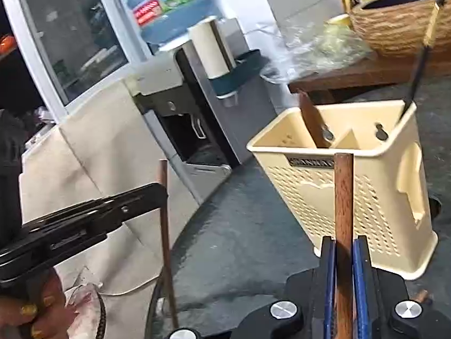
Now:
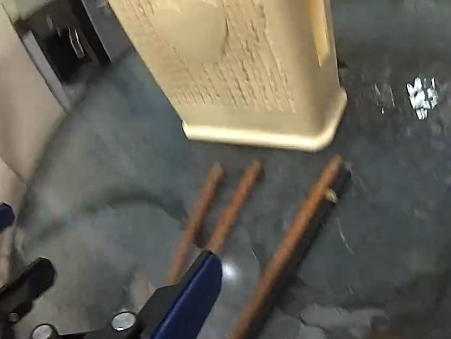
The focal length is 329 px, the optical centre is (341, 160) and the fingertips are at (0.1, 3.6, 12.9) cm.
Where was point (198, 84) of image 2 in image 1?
[329, 227]
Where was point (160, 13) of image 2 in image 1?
[304, 185]
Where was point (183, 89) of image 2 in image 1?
[317, 227]
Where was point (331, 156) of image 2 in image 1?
[422, 284]
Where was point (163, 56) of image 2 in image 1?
[303, 207]
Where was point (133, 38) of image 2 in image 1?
[280, 192]
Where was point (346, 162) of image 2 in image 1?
[432, 290]
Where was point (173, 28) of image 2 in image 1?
[314, 197]
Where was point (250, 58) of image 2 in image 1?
[368, 222]
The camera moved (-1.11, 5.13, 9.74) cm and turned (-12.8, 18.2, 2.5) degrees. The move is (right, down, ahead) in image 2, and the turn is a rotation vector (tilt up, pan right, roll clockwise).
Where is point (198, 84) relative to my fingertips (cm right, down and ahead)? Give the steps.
Match in image 1: (329, 227)
Lens distortion: too large to triangulate
Estimated depth ~ 20.6 cm
Right of the camera ~ -9.8 cm
Down from the camera ~ -5.2 cm
Offset = (right, down, depth) - fingertips = (-9.8, -5.2, 20.6) - (0.1, 3.6, 12.9) = (-9.9, -8.8, 7.7) cm
Would the fingertips close on that exact spot? no
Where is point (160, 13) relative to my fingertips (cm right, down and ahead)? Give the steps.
Match in image 1: (304, 185)
Lens distortion: too large to triangulate
Estimated depth ~ 16.0 cm
Right of the camera ~ -10.8 cm
Down from the camera ~ -8.7 cm
Offset = (right, down, depth) - fingertips = (-10.8, -8.7, 16.0) - (0.1, 3.6, 12.9) = (-10.9, -12.3, 3.1) cm
Would the fingertips close on that exact spot? no
